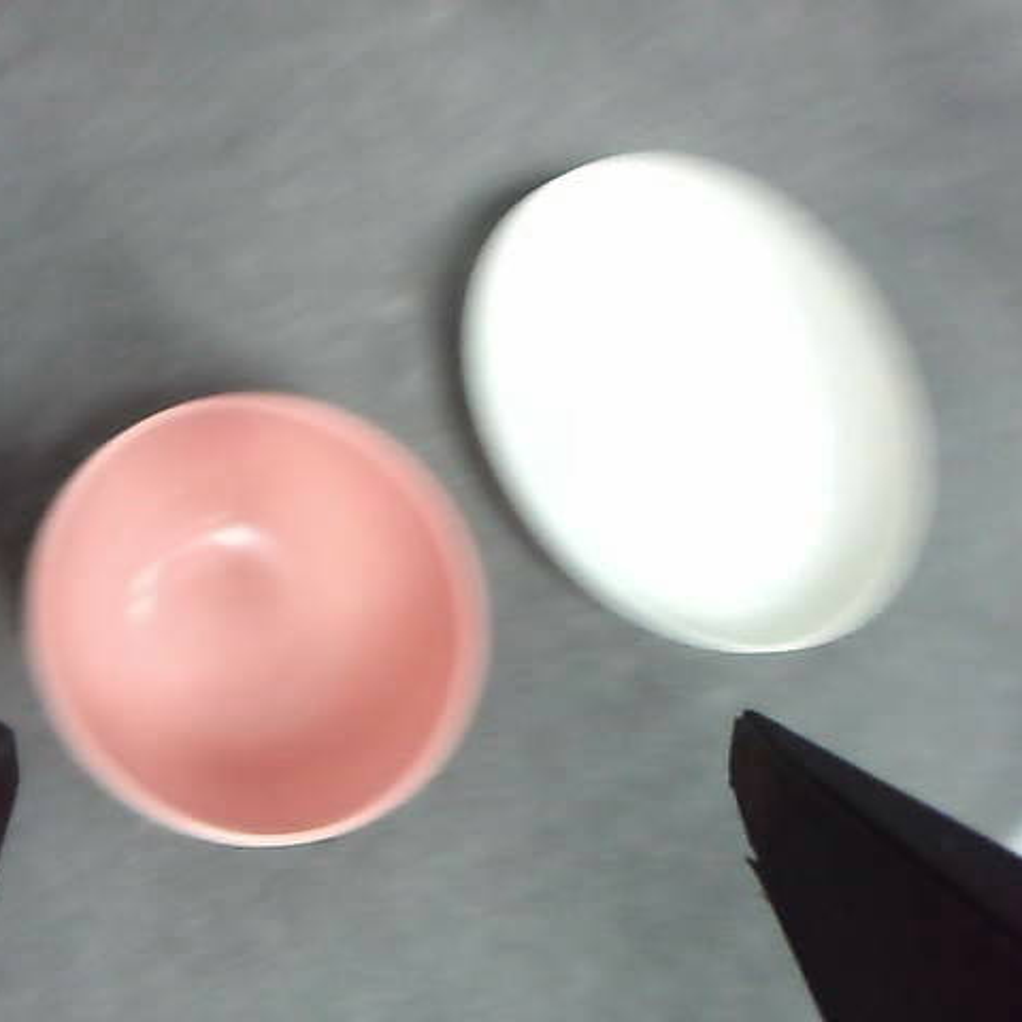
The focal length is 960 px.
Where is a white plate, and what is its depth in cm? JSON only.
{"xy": [699, 409], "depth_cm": 39.4}
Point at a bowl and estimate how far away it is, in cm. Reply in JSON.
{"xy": [260, 622], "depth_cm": 30.8}
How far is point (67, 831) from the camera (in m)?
0.280
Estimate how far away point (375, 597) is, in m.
0.314
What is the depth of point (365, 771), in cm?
27.6
